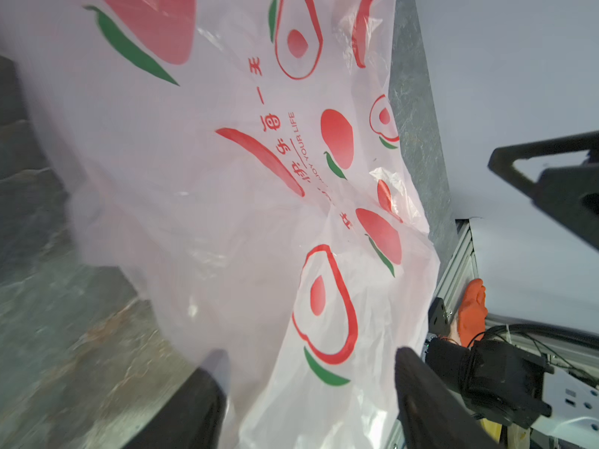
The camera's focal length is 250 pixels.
| the spot at (400, 18) distance from viewpoint (centimetres) | 35.7 |
| the spot at (428, 433) distance to camera (centimetres) | 7.2 |
| the spot at (554, 64) z-depth (centimetres) | 34.6 |
| farther-by the spot at (594, 74) vs the spot at (152, 305) (centimetres) | 16.9 |
